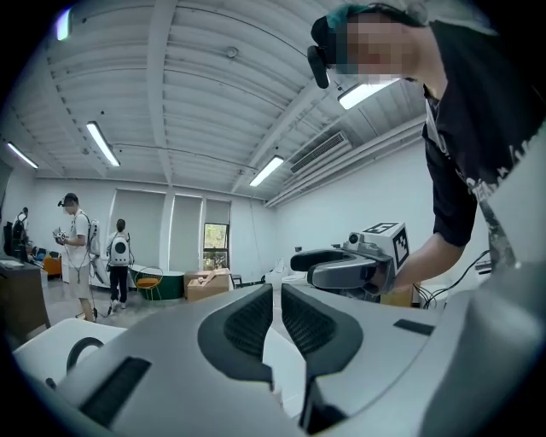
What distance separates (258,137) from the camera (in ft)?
6.79

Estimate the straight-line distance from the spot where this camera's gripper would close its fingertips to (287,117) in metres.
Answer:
2.02

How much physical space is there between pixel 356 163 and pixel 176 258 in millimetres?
4899

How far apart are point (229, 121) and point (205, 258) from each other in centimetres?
345.1

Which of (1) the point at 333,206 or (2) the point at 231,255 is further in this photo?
(2) the point at 231,255

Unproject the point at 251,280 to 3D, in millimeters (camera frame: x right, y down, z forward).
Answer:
(-707, 1913, 3766)

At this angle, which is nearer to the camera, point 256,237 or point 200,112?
point 200,112

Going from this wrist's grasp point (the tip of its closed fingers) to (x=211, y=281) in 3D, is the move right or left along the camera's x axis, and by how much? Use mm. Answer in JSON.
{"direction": "left", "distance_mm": 1176}

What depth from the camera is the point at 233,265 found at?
363.3 cm

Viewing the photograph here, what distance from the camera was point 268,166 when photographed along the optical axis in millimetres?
2401

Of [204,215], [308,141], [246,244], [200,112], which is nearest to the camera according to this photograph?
[200,112]

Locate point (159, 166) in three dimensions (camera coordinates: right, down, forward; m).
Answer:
(-2.824, -1.292, 2.416)

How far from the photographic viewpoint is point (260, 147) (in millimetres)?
2136

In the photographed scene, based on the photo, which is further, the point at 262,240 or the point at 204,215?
the point at 262,240

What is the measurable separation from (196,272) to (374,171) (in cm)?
435.9

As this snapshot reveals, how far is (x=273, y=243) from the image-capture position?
4411 mm

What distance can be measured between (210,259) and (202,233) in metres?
0.79

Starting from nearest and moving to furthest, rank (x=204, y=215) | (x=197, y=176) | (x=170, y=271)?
(x=170, y=271)
(x=197, y=176)
(x=204, y=215)

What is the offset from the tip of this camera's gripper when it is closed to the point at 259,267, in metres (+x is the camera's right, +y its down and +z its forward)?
(-0.464, 1.511, 3.885)

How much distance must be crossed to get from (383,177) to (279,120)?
6.753ft

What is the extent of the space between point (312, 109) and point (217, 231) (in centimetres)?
375.8

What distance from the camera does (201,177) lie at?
3211mm

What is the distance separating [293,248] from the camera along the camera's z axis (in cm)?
374.9

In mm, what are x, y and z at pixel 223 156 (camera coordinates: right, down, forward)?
(-1064, -1337, 2485)

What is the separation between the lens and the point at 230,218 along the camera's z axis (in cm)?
390.5

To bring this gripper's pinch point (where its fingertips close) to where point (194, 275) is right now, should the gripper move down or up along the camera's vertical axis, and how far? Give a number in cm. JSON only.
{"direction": "down", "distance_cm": 117.6}

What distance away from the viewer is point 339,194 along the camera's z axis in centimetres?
264.6
